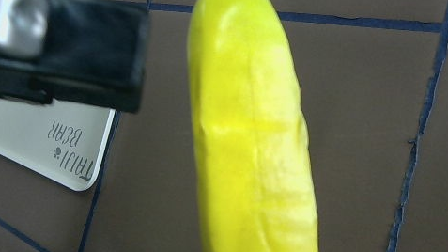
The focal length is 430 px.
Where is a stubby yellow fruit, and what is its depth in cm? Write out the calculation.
Position in the image: (251, 137)
Opposite edges: (196, 157), (307, 149)
Span in pixels = √((307 − 196)² + (157 − 149)²) = 111 px
Real span ≈ 3.3 cm
Distance = focal length × real span / span in pixels = 430 × 3.3 / 111 = 12.8 cm
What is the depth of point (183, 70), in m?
0.578
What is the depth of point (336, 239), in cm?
43.2
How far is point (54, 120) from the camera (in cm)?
71.1
